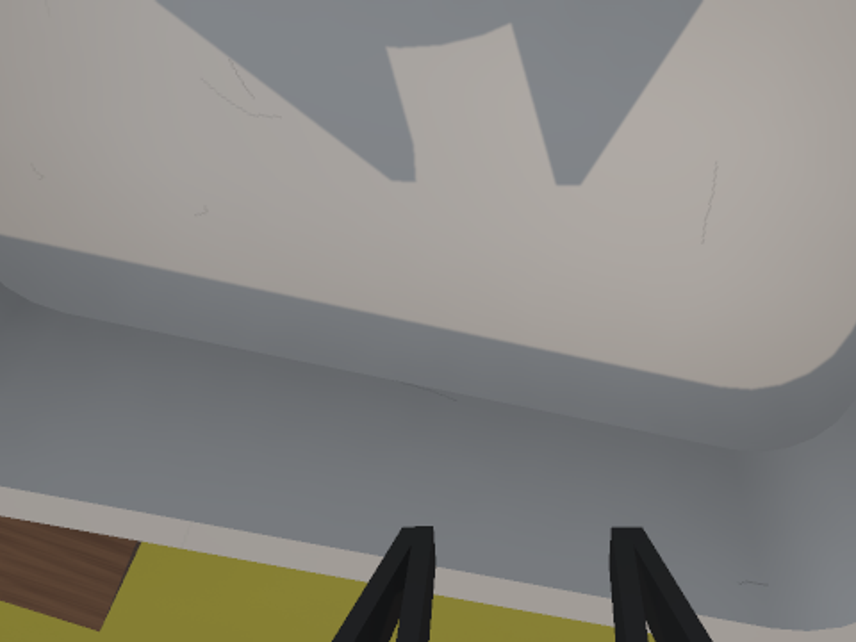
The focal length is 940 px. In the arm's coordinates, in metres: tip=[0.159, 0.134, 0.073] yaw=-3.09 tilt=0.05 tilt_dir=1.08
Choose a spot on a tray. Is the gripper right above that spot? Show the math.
Tray: pixel (525, 288)
Going straight down, the gripper lands at: (531, 289)
Error right in the picture: about -0.001 m
Error up in the picture: about 0.000 m
Picture right, in the arm's axes = (cos(yaw), sin(yaw)) = (cos(-3.09), sin(-3.09)) = (-0.999, -0.052)
Picture up, in the arm's axes = (-sin(yaw), cos(yaw)) = (0.052, -0.999)
Move = error right * picture right + error up * picture up = -0.001 * (-0.999, -0.052) + 0.000 * (0.052, -0.999) = (0.001, 0.000) m
Target = tip + move = (0.159, 0.134) + (0.001, 0.000) = (0.160, 0.134) m
Distance to move = sqrt(0.001^2 + 0.000^2) = 0.001 m
Lined up (within 0.02 m)? 0.001 < 0.02, so yes
